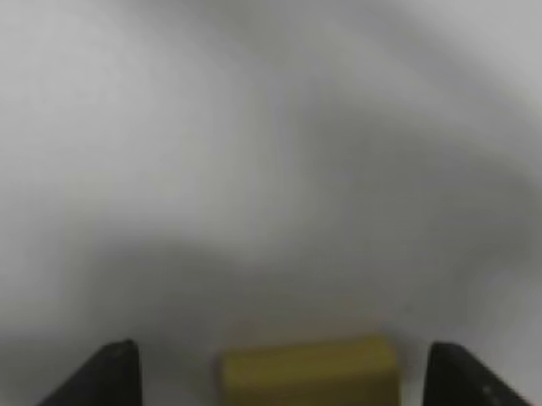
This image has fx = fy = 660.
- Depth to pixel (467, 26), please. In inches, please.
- approximately 4.5 inches
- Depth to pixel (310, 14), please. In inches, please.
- approximately 4.3 inches
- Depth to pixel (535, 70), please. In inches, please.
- approximately 4.6 inches
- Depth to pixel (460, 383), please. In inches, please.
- approximately 3.9 inches
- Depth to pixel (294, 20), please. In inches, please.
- approximately 4.3 inches
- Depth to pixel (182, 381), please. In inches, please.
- approximately 4.9 inches
